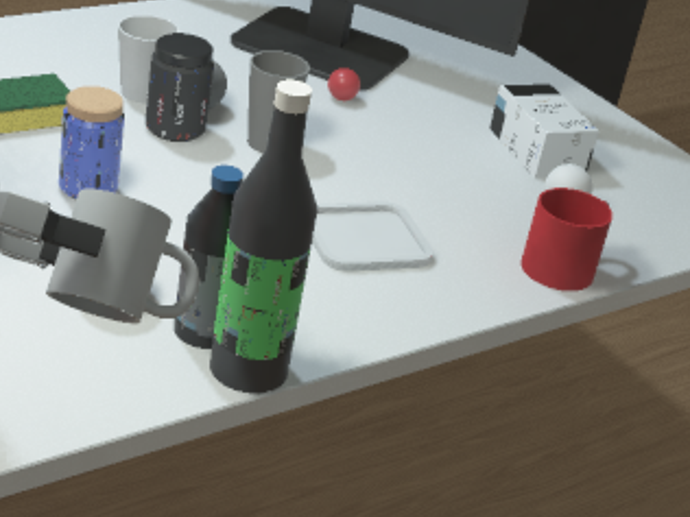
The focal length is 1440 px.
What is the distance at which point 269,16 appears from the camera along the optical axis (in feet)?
6.81

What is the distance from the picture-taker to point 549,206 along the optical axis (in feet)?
5.33

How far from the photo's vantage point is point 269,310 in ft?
4.27

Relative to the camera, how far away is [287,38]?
79.53 inches

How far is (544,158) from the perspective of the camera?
1794mm

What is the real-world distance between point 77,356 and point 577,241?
55.4 cm

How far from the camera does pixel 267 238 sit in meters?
1.26

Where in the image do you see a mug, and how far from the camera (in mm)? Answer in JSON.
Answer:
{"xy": [566, 245], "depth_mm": 1565}

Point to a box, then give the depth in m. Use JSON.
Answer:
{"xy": [542, 129], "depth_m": 1.781}

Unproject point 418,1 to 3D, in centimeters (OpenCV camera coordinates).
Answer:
(9.8, -34.4, 192.6)

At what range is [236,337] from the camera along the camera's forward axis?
1322 mm

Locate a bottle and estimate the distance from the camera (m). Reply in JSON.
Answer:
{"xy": [267, 256], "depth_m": 1.270}

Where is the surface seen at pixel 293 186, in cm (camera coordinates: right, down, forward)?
(-4.5, -6.3, 125.1)

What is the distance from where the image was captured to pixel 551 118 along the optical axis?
180.9 centimetres

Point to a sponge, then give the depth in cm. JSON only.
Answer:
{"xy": [25, 103], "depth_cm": 168.1}
